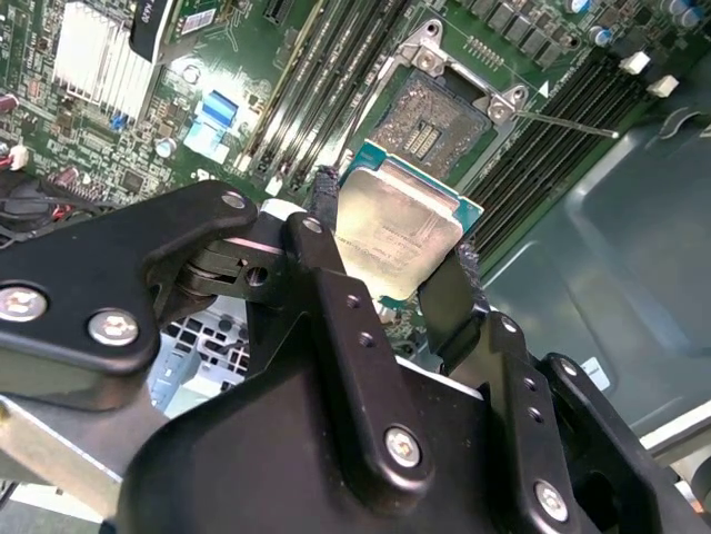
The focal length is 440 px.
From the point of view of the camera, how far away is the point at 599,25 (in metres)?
0.207

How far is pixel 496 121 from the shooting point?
23.2 centimetres

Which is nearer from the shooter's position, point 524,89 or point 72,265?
point 72,265

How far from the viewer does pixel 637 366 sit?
0.567 feet

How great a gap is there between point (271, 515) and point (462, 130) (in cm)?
22.2

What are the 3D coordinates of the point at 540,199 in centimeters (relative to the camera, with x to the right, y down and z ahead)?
(10.9, -3.8, 25.6)

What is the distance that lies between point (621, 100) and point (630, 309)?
0.365 ft

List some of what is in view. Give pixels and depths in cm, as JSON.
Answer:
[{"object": "thin lever rod", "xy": [567, 122], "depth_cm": 23.2}, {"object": "cpu", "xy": [406, 221], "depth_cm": 14.2}]

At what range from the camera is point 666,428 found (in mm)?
145

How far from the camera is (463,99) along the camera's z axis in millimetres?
228

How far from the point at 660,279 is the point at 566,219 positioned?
76mm

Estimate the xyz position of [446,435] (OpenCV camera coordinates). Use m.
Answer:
(0.016, 0.030, 0.078)

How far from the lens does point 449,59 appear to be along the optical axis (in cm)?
21.6

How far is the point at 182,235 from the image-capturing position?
8.5cm

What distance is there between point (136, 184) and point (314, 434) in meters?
0.247

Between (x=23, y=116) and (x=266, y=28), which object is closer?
(x=266, y=28)

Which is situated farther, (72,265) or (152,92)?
(152,92)

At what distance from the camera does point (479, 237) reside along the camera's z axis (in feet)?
0.901
